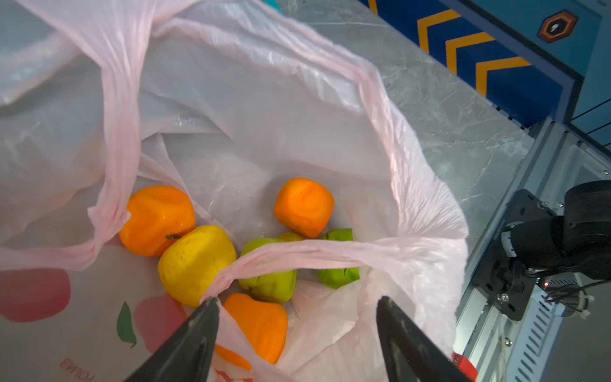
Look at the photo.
If you measured straight from the yellow citrus at pixel column 194, row 264 to the green pear at pixel column 271, row 284 with a ruler, what would you get?
a) 3.0 inches
b) 1.4 inches
Answer: a) 3.0 inches
If you measured straight from point column 151, row 240 to point column 248, row 40 with a ruler, what would you get?
a) 17.1 inches
b) 36.1 inches
c) 8.1 inches
Answer: c) 8.1 inches
If you measured straight from point column 312, row 13 to point column 434, row 45 with a ruler, what would you get?
a) 12.1 inches
b) 6.8 inches
c) 2.2 inches
d) 3.9 inches
Answer: a) 12.1 inches
If you measured straight from point column 390, row 76 to point column 269, row 355 with a ruler, what would you get?
a) 28.4 inches
b) 18.7 inches
Answer: b) 18.7 inches
Of the two, point column 390, row 76 and the green pear at pixel column 271, row 284, which is closest to the camera?
a) the green pear at pixel column 271, row 284
b) point column 390, row 76
Answer: a) the green pear at pixel column 271, row 284
Is point column 248, row 40 more in the foreground than the yellow citrus at pixel column 194, row 264?
a) Yes
b) No
Answer: a) Yes
Please tell me the depth of point column 434, row 45 as seen from the camera.
a) 20.5 inches
b) 37.1 inches
Answer: a) 20.5 inches
Report the depth value at point column 530, row 282.
a) 12.2 inches
b) 6.4 inches
Answer: a) 12.2 inches
